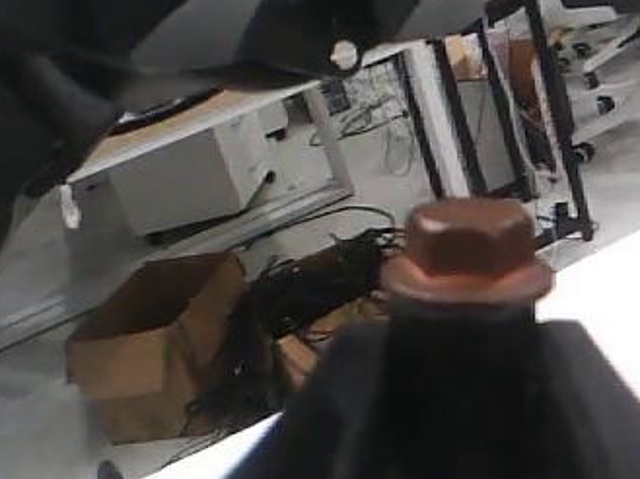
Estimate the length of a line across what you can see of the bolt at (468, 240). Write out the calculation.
True span ≈ 1.2 cm
Opposite edges: (467, 303), (469, 200)
Apparent span = √((469 - 467)² + (303 - 200)²) = 103 px
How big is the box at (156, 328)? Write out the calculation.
True span ≈ 40.0 cm
Opposite edges: (148, 264), (171, 436)
Apparent span = √((171 - 148)² + (436 - 264)²) = 174 px
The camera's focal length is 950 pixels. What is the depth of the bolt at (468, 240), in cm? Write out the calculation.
Distance from the camera = focal length × true span / apparent span = 950 × 1.2 / 103 = 11.1 cm
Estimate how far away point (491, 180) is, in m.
2.540
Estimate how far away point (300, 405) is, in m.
0.094
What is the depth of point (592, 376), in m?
0.100
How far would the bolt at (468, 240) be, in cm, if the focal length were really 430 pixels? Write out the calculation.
Distance from the camera = focal length × true span / apparent span = 430 × 1.2 / 103 = 5.0 cm
